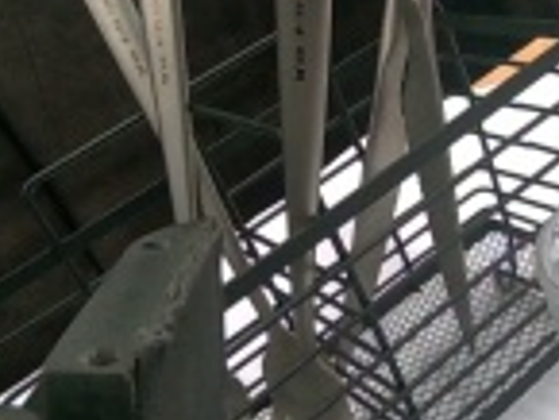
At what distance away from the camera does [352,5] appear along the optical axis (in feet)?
4.225

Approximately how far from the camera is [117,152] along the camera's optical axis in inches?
47.26

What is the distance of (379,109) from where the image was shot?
1.001 ft

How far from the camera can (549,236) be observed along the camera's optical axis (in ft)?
0.658

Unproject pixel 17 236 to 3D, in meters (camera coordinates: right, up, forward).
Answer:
(-0.351, -0.038, 1.172)

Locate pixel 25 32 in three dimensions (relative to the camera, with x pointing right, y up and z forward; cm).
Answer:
(-31.9, 22.5, 110.5)

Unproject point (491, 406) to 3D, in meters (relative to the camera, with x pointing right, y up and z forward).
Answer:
(0.070, -0.064, 0.267)

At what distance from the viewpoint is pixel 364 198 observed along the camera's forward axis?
8.54 inches

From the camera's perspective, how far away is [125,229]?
1.227 metres

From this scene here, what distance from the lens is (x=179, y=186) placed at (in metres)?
0.262

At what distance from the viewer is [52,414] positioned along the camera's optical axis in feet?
0.240

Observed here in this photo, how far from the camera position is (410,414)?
0.262m
